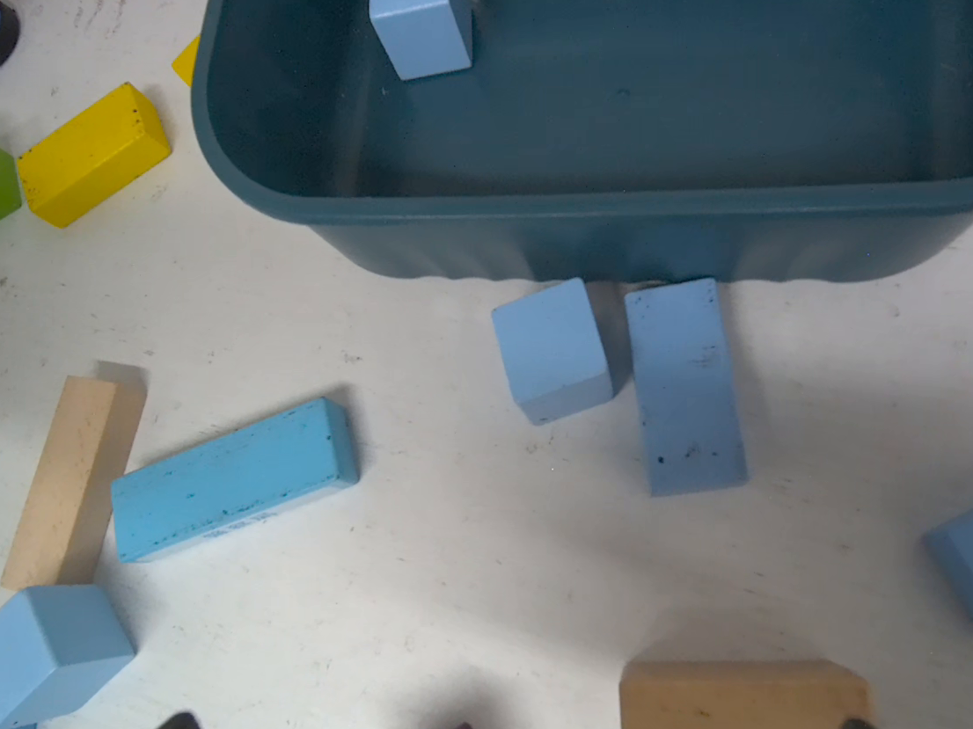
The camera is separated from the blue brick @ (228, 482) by 20.3 centimeters.
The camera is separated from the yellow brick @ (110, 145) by 24.8 centimeters.
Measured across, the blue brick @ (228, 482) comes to 3.1 centimeters.
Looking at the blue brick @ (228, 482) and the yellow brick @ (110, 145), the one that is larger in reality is the blue brick.
